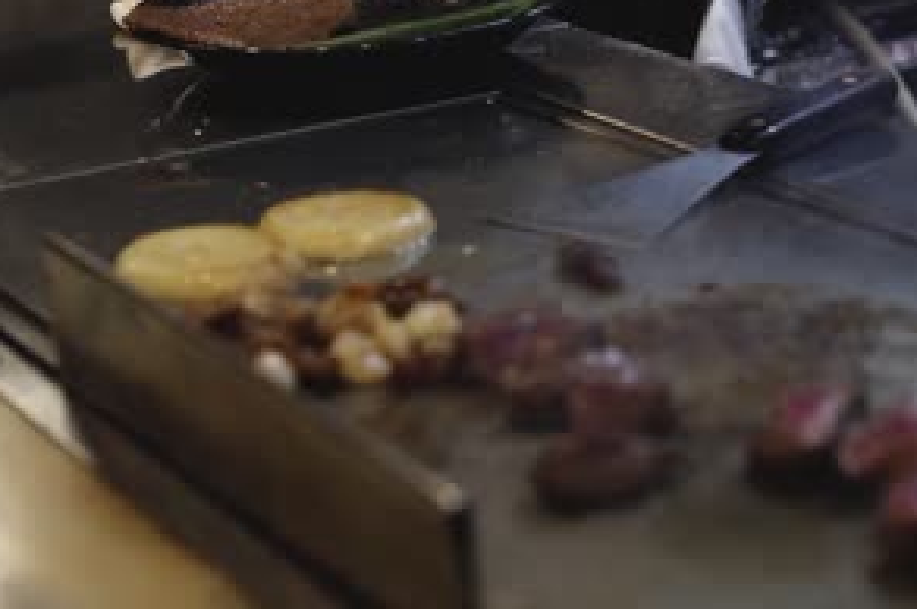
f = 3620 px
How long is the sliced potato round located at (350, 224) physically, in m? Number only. 0.08
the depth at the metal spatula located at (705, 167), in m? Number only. 1.70
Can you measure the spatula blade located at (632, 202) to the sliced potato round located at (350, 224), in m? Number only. 0.13
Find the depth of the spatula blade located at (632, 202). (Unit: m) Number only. 1.66
